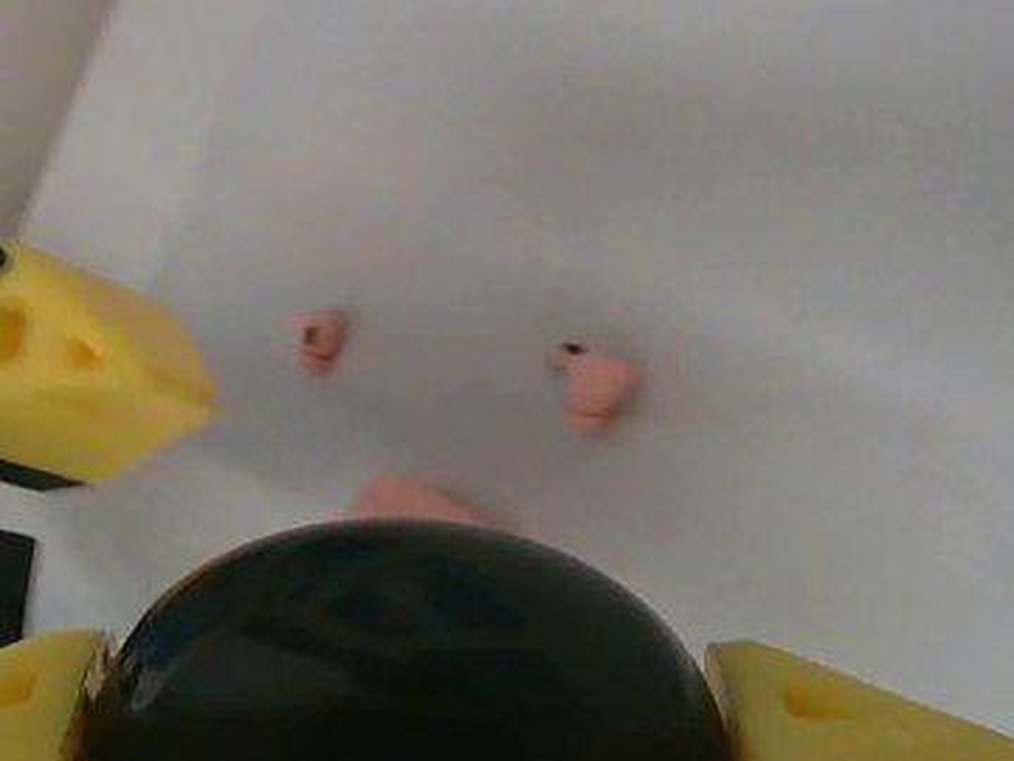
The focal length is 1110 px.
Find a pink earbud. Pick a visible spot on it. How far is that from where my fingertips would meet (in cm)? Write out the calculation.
Where the fingertips would meet: pixel (416, 703), depth ≈ 9.4 cm
Pink earbud: pixel (604, 379), depth ≈ 27.4 cm
Forward = object depth − fingertip depth = 27.4 − 9.4 = 18.0 cm
Right of the fingertips ≈ 4.9 cm
Down from the fingertips ≈ -1.6 cm
Straight-line distance = √(forward² + right² + down²) = √(18.0² + 4.9² + (-1.6)²) = 18.7 cm
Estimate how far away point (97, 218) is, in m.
0.56
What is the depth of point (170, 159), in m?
0.52
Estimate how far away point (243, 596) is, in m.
0.08
